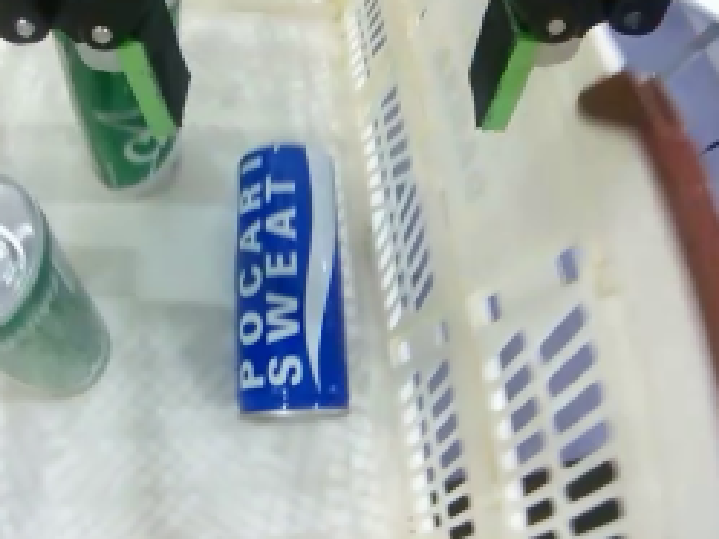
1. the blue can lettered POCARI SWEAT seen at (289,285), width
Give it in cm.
I'd put it at 4.5 centimetres.
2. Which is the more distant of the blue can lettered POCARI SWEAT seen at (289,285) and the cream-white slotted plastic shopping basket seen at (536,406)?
The blue can lettered POCARI SWEAT is farther.
